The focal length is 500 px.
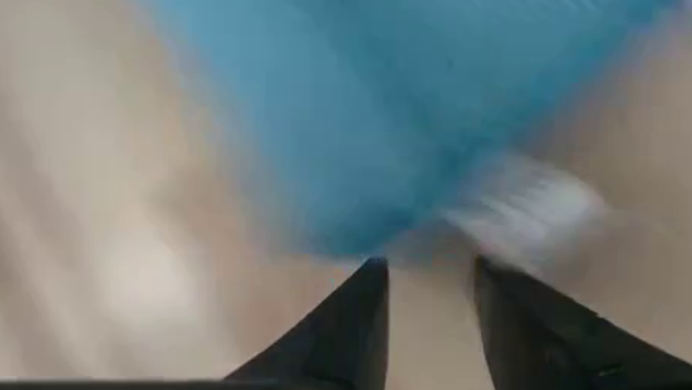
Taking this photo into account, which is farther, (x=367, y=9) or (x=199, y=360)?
(x=199, y=360)

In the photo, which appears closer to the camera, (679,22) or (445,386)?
(679,22)

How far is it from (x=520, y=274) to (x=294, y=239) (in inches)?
2.22

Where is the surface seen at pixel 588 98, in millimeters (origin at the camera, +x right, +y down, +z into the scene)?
(47, -19, 93)

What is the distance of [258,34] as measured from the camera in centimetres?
12.1

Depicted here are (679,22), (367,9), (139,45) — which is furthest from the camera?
(139,45)

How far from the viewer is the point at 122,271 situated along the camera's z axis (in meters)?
0.151

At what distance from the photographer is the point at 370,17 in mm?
109

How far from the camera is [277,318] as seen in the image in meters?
0.130

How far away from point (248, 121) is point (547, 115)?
0.071 metres

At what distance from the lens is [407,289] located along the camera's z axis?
11.4 centimetres

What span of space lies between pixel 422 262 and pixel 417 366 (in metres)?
0.025

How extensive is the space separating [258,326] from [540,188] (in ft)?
0.263

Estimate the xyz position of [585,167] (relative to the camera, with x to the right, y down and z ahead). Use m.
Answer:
(0.047, -0.005, 0.094)

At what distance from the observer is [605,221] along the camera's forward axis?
94 millimetres

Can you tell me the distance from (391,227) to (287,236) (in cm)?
2.8

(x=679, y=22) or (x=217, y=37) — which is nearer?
(x=679, y=22)

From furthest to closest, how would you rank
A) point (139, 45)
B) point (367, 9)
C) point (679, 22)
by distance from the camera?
point (139, 45) > point (367, 9) > point (679, 22)

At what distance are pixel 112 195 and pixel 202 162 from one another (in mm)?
35

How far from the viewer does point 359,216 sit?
0.116m

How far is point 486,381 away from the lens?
10.9 cm

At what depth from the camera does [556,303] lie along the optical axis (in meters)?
0.078

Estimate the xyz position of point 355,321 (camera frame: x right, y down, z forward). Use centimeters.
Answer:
(0.1, 1.9, 7.3)
